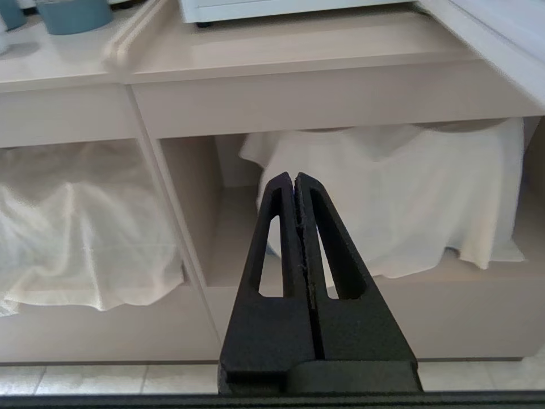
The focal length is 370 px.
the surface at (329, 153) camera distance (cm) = 69.0
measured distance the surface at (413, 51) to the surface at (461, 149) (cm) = 28.0
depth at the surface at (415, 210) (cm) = 74.1
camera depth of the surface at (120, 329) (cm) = 95.1
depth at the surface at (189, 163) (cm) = 71.8
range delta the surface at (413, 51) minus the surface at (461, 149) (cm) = -21.0
